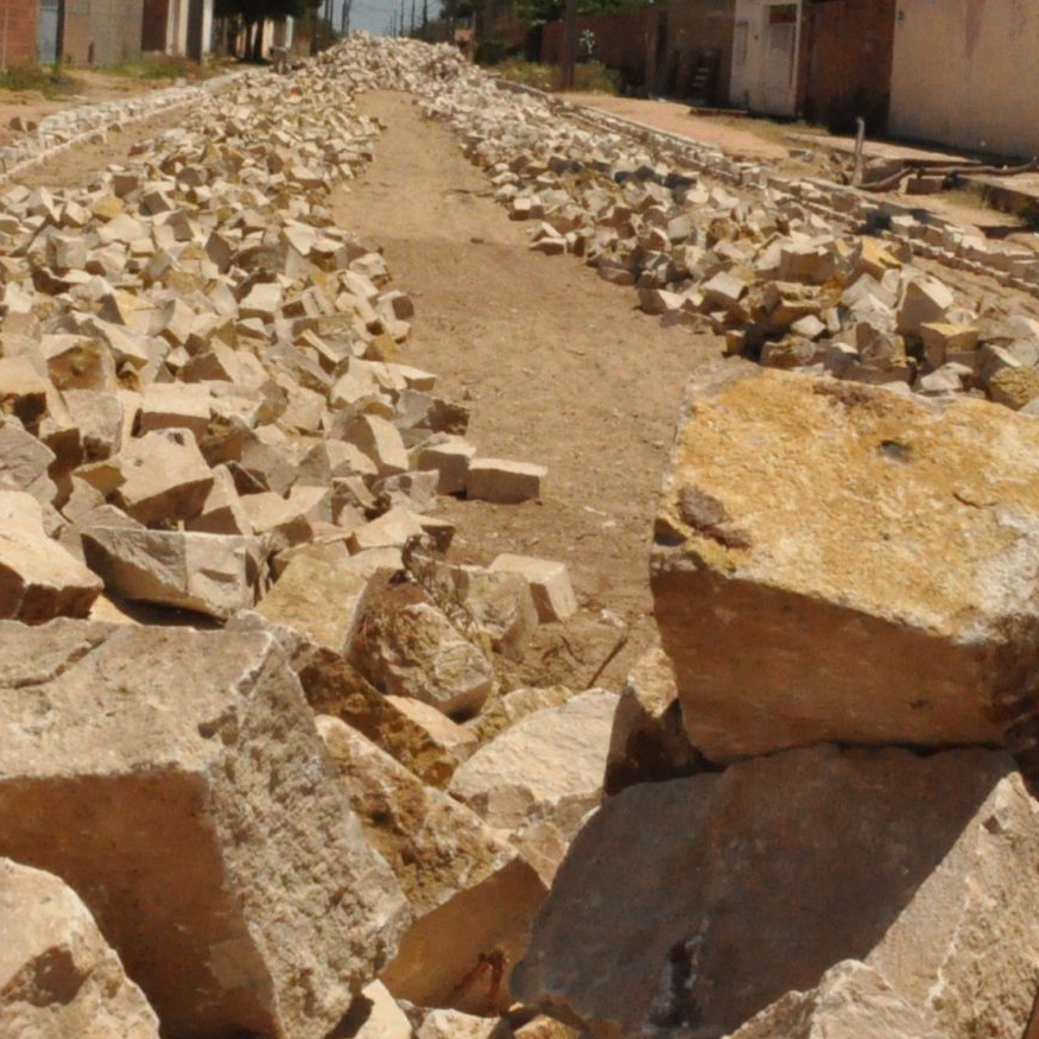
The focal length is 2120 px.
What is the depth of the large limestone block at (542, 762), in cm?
357.2
